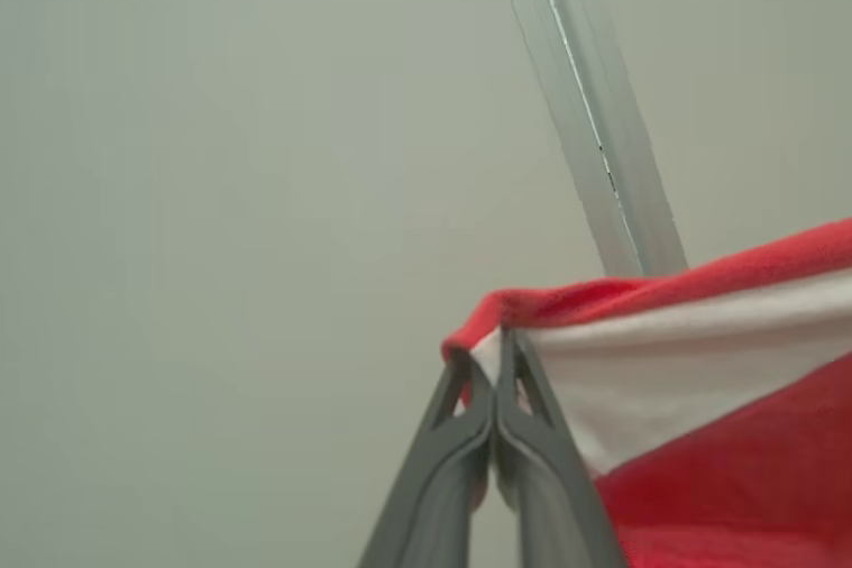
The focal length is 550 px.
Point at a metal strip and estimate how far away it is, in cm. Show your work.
Position in the image: (592, 133)
Opposite edges: (550, 112), (630, 85)
Apparent size = √((630 − 550)² + (112 − 85)²) = 84 px
True size ≈ 7.0 cm
Depth = focal length × true size ÷ apparent size = 550 × 7.0 ÷ 84 = 45.8 cm
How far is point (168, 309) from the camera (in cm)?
40.1
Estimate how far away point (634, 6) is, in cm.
42.7
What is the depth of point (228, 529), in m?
0.420
